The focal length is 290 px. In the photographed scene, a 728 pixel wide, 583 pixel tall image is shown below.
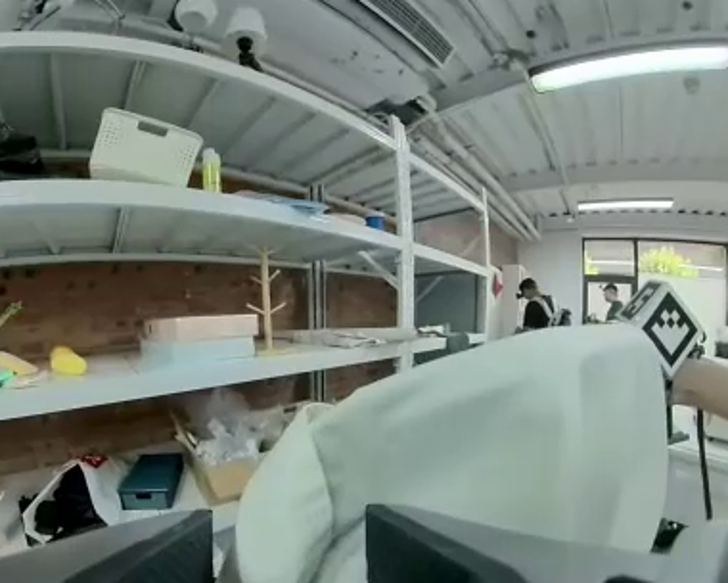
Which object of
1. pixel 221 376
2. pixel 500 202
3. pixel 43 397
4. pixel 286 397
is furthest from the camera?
pixel 500 202

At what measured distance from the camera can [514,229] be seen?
182.48 inches

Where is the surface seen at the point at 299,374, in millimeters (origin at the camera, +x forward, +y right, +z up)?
(1569, -356, -469)

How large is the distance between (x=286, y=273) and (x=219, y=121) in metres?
0.814

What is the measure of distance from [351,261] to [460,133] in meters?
2.046

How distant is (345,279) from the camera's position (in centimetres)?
190.2

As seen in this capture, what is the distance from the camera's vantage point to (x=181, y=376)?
20.57 inches

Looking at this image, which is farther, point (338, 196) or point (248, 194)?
point (338, 196)

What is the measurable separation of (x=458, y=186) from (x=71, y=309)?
1.965m

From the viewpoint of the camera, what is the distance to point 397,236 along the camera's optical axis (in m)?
1.182

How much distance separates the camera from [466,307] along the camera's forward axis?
2087mm

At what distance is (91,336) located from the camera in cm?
79.0

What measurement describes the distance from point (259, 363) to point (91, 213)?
553mm

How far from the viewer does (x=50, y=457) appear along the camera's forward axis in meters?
0.560

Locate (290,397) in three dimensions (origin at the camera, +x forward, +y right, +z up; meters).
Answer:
(1.503, -0.401, -0.590)

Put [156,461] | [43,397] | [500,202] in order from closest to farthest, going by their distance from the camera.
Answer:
[43,397] → [156,461] → [500,202]

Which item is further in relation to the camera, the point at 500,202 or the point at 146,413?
the point at 500,202

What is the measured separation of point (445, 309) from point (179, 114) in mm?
1940

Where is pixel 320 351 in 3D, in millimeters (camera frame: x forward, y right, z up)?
(838, -124, -176)

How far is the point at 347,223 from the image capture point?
972 millimetres

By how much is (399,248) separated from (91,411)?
1.390 metres

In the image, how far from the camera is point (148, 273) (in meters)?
0.997
